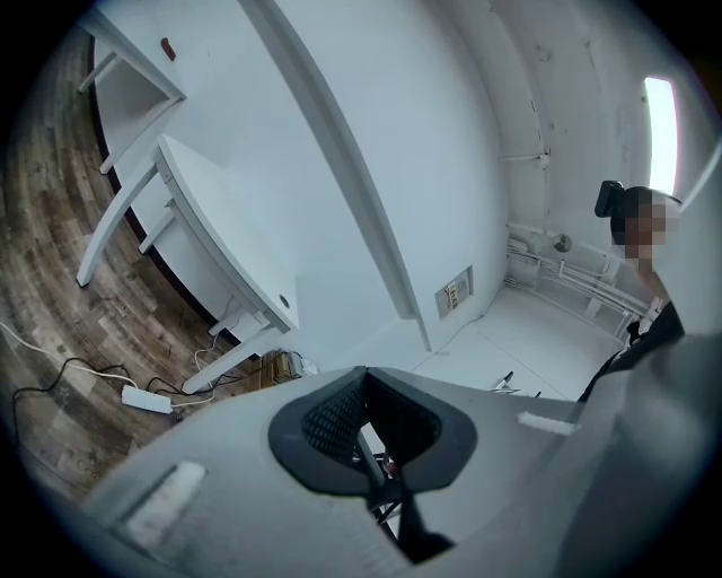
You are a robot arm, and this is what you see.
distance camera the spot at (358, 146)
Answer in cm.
80.3
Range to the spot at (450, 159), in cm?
105.6
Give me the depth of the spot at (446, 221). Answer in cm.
124.2
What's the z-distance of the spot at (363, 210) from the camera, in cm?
109.4
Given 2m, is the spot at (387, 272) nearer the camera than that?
yes
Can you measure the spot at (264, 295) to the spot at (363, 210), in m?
0.854
